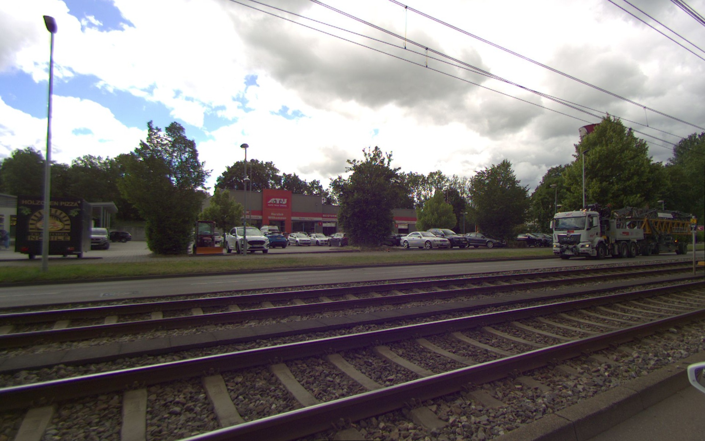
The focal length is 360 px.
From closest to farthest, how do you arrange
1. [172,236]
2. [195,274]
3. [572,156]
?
[195,274]
[172,236]
[572,156]

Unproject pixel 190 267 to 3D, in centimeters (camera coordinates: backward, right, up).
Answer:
(-1398, -639, -165)

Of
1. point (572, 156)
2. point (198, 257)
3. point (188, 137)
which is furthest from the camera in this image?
point (572, 156)

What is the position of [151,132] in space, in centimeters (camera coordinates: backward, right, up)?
(-1975, -1113, 477)

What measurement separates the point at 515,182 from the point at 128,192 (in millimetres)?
33247

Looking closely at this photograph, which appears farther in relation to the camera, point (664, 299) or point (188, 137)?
point (188, 137)

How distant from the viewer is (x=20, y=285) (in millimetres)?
10552

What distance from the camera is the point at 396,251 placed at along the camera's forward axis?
869 inches

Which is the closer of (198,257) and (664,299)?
(664,299)

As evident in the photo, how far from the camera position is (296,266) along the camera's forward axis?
15.9 m

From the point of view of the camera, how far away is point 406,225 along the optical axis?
260 ft

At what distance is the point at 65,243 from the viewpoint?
641 inches

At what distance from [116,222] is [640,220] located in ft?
299

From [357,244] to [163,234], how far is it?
1232cm

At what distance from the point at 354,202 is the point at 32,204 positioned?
1720 cm

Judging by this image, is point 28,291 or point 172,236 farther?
point 172,236

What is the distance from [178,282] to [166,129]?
12916 mm

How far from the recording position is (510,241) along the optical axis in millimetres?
33602

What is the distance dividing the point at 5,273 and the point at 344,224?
19.5m

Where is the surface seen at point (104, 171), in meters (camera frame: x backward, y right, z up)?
(-79.10, -54.81, 10.79)

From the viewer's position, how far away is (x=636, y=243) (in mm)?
26483

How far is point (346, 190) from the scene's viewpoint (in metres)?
27.9

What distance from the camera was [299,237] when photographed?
41088mm
